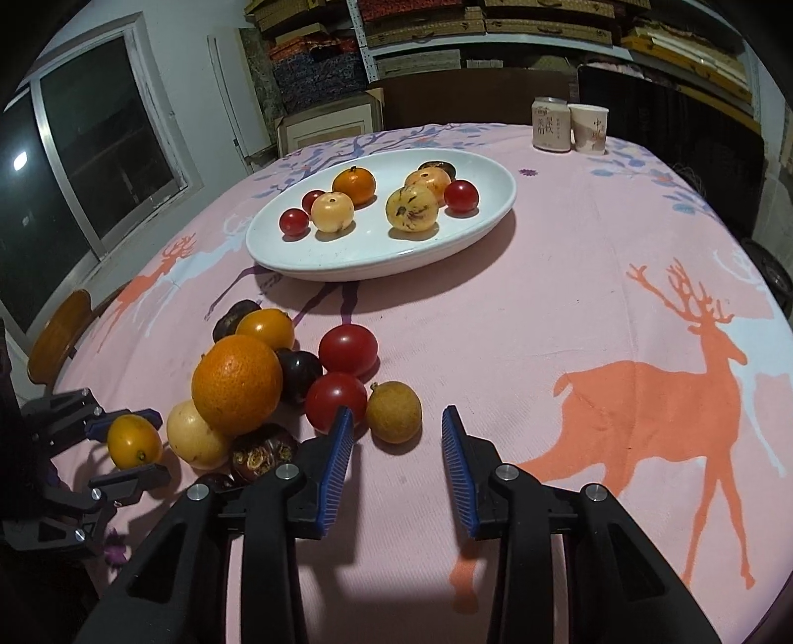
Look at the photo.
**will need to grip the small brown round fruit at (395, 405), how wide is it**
The small brown round fruit at (395, 405): about 0.024 m.

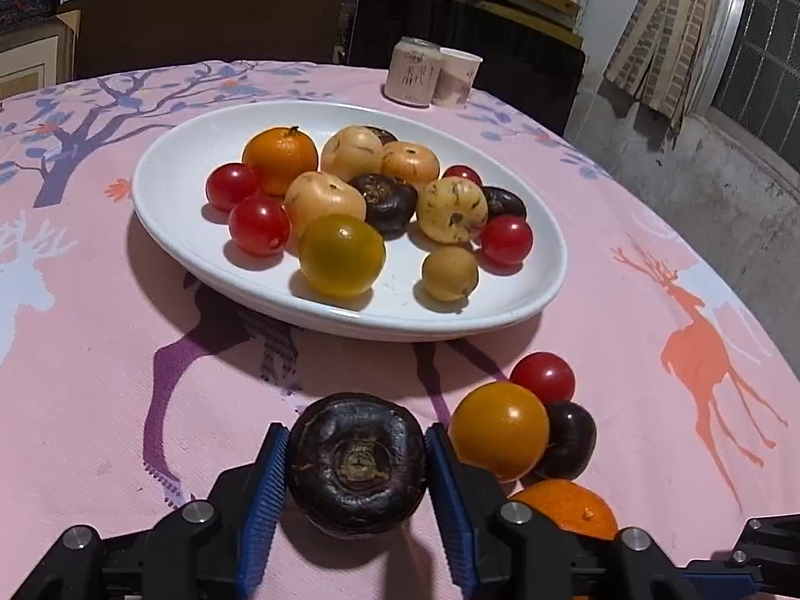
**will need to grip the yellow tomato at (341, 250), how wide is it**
The yellow tomato at (341, 250): about 0.035 m.

